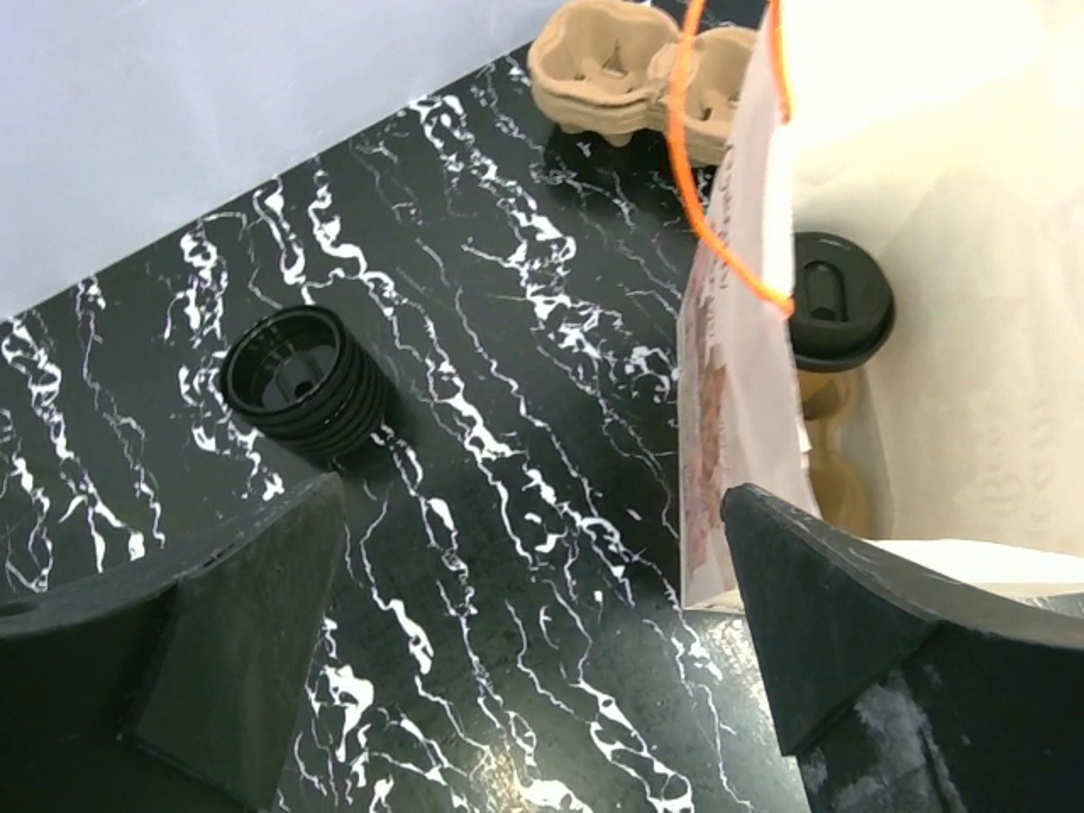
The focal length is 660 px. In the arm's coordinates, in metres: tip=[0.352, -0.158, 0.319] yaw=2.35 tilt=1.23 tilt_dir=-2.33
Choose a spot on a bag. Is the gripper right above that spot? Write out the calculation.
Bag: pixel (939, 160)
Going straight down, the gripper lands at: (577, 609)
Gap right in the image: about 0.181 m
Gap up in the image: about 0.191 m
Image right, in the arm's axes = (cos(yaw), sin(yaw)) = (cos(2.35), sin(2.35)) = (-0.703, 0.711)
Image up, in the arm's axes = (-sin(yaw), cos(yaw)) = (-0.711, -0.703)
Move = gap right * image right + gap up * image up = 0.181 * (-0.703, 0.711) + 0.191 * (-0.711, -0.703) = (-0.263, -0.006) m
Goal = tip + move = (0.352, -0.158) + (-0.263, -0.006) = (0.089, -0.164) m
Length of the move = sqrt((-0.263)^2 + (-0.006)^2) = 0.263 m
Lined up (within 0.02 m)? 0.263 >= 0.02, so no
